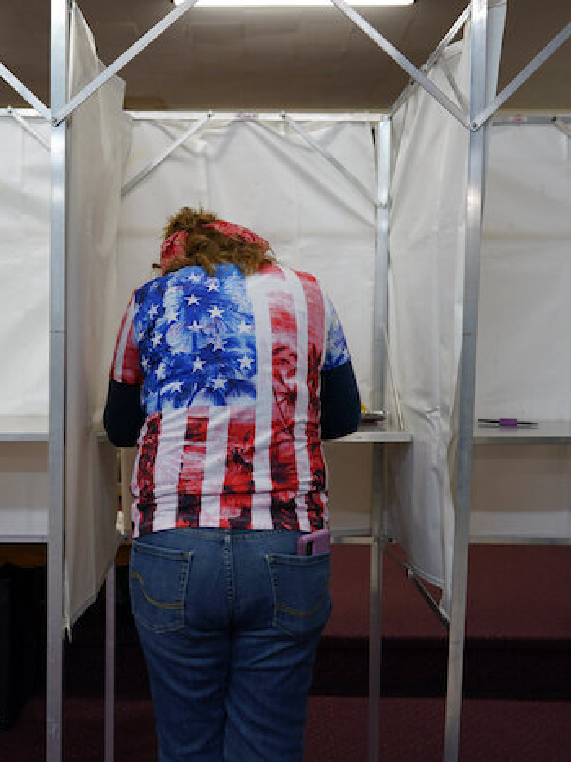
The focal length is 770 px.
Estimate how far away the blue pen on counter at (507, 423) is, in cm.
213.8
